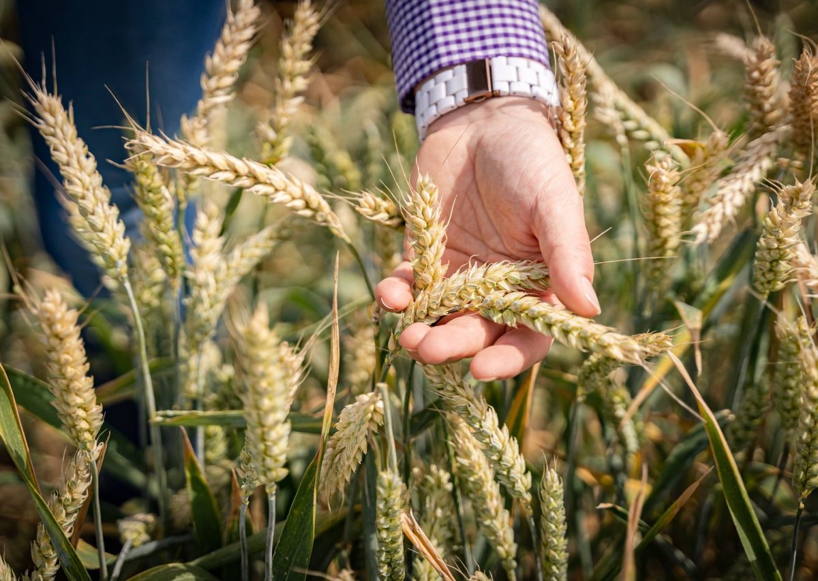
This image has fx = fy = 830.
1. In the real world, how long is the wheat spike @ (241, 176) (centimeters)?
10 centimeters.
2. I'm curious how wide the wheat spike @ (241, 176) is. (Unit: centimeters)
1 centimeter.
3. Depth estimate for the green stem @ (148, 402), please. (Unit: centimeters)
36 centimeters.
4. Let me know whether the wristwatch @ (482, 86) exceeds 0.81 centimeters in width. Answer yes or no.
Yes.
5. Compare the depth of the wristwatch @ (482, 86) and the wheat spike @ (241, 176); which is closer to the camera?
The wheat spike.
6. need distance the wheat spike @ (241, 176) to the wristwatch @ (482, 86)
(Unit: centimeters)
14 centimeters.
